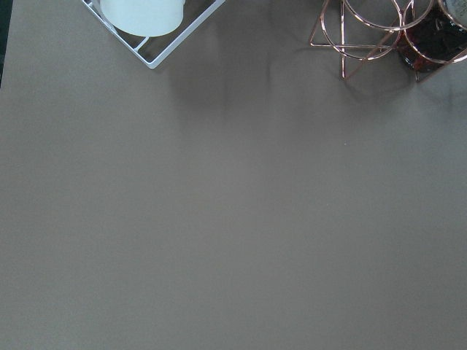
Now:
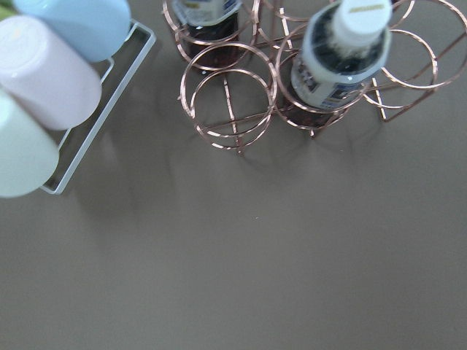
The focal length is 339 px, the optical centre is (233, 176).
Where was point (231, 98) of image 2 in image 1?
[344, 25]
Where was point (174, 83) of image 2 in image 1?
out of view
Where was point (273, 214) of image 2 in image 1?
[362, 145]
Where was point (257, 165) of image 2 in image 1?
[356, 94]
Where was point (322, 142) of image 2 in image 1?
[425, 89]
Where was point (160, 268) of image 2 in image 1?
[236, 168]
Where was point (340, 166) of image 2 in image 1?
[436, 116]
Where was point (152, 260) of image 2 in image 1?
[230, 158]
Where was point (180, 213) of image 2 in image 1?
[270, 120]
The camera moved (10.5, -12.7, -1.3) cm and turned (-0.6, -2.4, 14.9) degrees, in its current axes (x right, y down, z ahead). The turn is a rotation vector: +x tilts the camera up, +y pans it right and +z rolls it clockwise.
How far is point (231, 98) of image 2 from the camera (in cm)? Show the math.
Match in image 1: (344, 25)
Lens distortion: small
With the camera's turn undone = (344, 25) rotated by (0.6, 2.4, -14.9) degrees = (316, -7)
Disparity in y = -7 - 98 = -105 px
Pixels from centre = -7 - 176 = -183 px
Depth = (focal length × move down - pixels from centre × move ahead) / disparity = (339 × (-12.7) - (-183) × (-1.3)) / (-105) = (-4305.3 - 237.9) / (-105) = -4543.2 / (-105) = 43.3 cm
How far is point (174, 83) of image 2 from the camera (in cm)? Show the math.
Match in image 1: out of view, so can't triangulate
Estimated depth ≈ 42.9 cm
